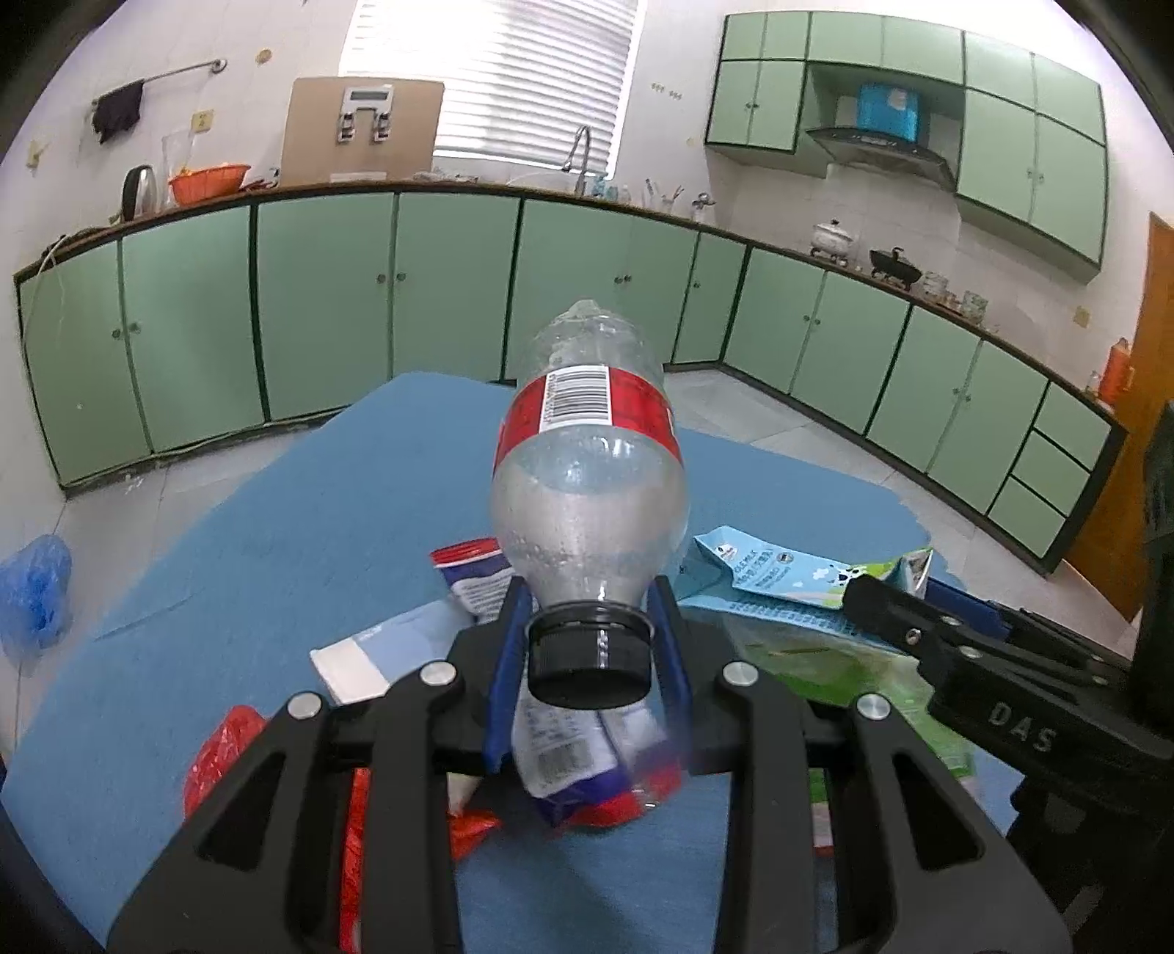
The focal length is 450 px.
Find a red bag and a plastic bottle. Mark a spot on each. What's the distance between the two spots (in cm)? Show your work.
Red bag: at (242, 723), depth ≈ 9.3 cm
Plastic bottle: at (588, 498), depth ≈ 11.0 cm
Offset in the image plane ≈ 12.8 cm
Depth offset = 11.0 - 9.3 = 1.7 cm
Total distance = sqrt(offset in the image plane^2 + depth offset^2) = sqrt(12.8^2 + 1.7^2) = 12.9 cm
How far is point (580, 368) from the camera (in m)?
0.14
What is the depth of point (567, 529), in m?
0.11
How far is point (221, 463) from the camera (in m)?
1.05
